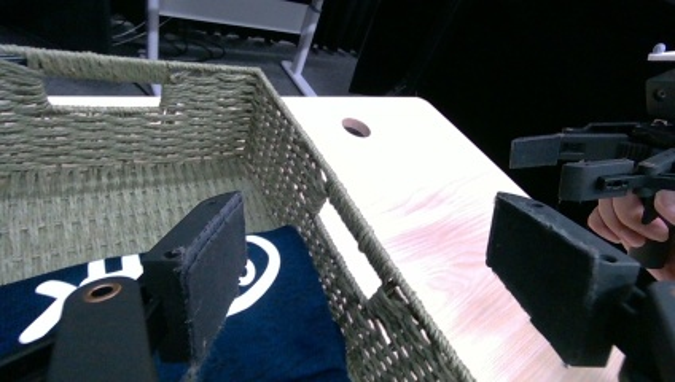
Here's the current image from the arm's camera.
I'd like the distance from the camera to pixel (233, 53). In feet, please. about 6.4 feet
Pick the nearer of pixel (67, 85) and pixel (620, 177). pixel (620, 177)
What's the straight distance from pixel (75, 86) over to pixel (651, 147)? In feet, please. about 5.6 feet
